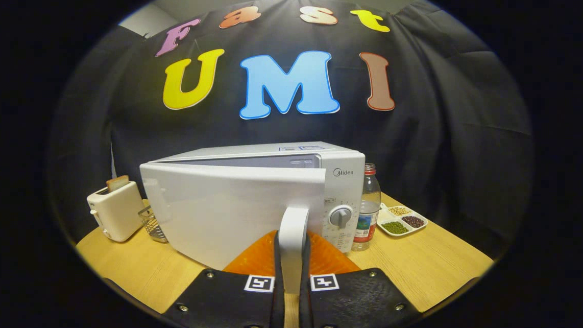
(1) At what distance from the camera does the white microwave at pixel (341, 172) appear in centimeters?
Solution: 24.7cm
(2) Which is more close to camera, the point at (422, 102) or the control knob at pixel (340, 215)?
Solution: the control knob at pixel (340, 215)
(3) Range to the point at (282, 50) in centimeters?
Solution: 51.1cm
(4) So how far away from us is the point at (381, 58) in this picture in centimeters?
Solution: 50.3cm
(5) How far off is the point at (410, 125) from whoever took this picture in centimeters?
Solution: 56.0cm
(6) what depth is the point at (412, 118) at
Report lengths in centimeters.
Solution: 55.1cm
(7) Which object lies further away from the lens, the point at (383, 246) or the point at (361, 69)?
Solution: the point at (361, 69)
